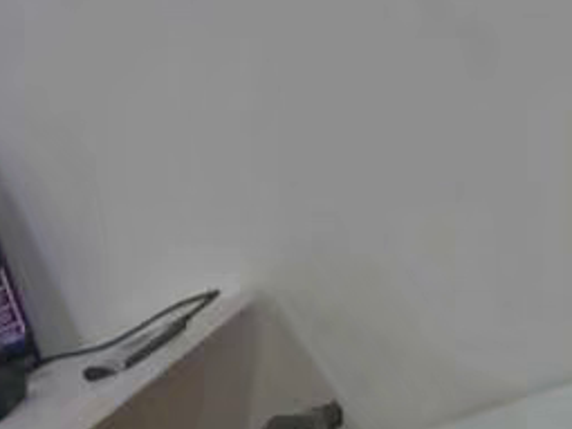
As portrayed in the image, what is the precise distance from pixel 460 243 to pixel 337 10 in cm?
24.8

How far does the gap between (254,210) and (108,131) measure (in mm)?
170

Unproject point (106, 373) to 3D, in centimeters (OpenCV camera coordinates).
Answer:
(-12.9, 11.9, 58.9)

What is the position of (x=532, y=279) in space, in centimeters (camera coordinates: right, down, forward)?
(23.5, 6.2, 67.7)

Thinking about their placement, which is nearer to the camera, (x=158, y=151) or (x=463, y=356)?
(x=463, y=356)

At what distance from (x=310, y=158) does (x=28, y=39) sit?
315 millimetres

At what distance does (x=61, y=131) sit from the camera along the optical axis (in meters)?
0.829

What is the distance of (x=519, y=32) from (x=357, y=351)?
350 mm

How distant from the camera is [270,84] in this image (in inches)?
29.12

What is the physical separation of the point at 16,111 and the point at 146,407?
0.338 metres

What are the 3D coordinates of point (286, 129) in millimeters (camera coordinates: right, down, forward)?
(3, -82, 741)

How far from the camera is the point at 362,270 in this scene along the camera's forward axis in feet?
2.420

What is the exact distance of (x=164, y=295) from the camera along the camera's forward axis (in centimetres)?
81.9

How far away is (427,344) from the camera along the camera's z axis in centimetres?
72.6

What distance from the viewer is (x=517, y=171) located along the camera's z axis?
0.667m

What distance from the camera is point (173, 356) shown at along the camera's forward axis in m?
0.618

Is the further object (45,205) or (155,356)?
(45,205)

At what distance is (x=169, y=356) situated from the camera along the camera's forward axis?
616mm

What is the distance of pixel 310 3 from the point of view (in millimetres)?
712

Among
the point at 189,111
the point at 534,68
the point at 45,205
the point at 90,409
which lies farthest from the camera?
the point at 45,205

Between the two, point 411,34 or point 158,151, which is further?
point 158,151

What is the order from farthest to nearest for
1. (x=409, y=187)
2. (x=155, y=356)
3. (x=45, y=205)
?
(x=45, y=205) → (x=409, y=187) → (x=155, y=356)

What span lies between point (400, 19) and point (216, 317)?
322 mm
